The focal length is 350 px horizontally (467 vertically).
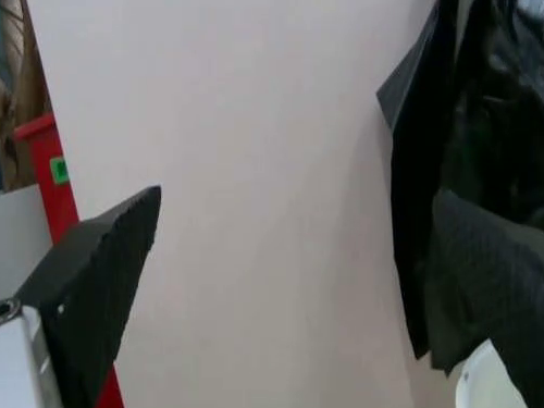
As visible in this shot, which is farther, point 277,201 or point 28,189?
point 28,189

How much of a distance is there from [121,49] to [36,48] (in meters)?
0.541

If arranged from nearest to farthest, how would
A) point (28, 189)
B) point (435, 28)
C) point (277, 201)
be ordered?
point (435, 28)
point (277, 201)
point (28, 189)

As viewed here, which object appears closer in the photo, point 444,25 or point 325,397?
point 444,25

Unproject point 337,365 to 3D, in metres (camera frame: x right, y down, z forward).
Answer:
(0.108, 0.195, 0.573)

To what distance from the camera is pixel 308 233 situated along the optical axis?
1.781ft

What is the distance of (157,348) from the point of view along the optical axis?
592mm

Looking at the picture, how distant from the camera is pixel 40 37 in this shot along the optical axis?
0.528m

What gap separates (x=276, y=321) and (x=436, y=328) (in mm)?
233

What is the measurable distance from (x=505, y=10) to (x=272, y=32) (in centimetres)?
28.5

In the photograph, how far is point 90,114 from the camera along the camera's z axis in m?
0.540

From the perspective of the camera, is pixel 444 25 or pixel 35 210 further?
pixel 35 210

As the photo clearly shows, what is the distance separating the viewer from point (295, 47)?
19.76 inches

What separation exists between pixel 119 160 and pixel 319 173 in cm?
31.1

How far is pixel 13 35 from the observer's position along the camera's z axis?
93.5 cm

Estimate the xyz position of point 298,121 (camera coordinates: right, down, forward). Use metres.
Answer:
(0.040, -0.091, 0.518)

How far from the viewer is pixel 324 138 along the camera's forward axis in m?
0.519

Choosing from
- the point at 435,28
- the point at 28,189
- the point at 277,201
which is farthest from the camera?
the point at 28,189

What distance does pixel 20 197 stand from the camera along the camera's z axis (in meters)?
0.776

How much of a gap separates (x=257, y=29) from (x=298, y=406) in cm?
45.3

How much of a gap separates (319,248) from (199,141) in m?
0.220

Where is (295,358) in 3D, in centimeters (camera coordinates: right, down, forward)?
(3.9, 18.9, 57.7)

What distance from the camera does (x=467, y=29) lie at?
0.419 meters
